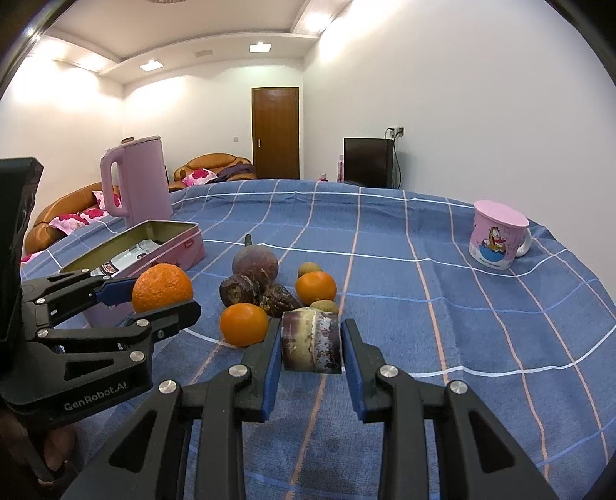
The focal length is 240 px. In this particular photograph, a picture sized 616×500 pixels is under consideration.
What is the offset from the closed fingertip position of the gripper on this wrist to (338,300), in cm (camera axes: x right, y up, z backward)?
(2.6, 0.1, -10.3)

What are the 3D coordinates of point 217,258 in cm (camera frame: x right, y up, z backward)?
(-12.9, 0.9, -31.2)

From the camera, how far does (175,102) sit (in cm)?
302.5

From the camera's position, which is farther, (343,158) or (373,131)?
(343,158)

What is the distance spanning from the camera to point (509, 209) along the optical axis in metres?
0.28

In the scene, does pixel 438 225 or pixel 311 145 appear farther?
pixel 311 145

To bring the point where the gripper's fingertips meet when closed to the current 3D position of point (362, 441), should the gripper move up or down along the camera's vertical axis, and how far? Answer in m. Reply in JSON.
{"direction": "down", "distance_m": 0.067}

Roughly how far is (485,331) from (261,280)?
228 millimetres

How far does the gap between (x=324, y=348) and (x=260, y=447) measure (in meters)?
0.08

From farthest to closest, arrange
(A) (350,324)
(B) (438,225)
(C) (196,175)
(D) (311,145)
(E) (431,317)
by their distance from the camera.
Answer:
(D) (311,145) → (C) (196,175) → (B) (438,225) → (E) (431,317) → (A) (350,324)

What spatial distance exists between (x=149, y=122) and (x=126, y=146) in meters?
4.41

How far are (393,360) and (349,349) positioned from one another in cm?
9.4

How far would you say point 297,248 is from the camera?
34.0 cm

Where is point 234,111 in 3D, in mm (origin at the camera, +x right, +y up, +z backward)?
(-1383, 2784, -3486)

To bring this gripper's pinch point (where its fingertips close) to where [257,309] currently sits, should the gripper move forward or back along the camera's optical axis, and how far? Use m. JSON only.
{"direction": "forward", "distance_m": 0.049}

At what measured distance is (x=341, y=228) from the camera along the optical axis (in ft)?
1.33

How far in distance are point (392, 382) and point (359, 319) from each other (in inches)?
5.51

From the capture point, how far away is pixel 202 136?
11.527ft

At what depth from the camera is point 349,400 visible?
135 millimetres

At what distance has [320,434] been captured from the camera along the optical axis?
0.373 ft

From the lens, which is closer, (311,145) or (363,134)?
(363,134)

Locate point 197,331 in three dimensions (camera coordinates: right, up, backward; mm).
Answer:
(-101, -60, -189)

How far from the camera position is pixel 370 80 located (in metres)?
1.61

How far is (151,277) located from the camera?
13.1 cm

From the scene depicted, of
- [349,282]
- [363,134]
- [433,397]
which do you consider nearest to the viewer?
[433,397]

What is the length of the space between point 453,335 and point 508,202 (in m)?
1.02

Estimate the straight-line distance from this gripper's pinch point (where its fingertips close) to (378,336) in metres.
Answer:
0.08
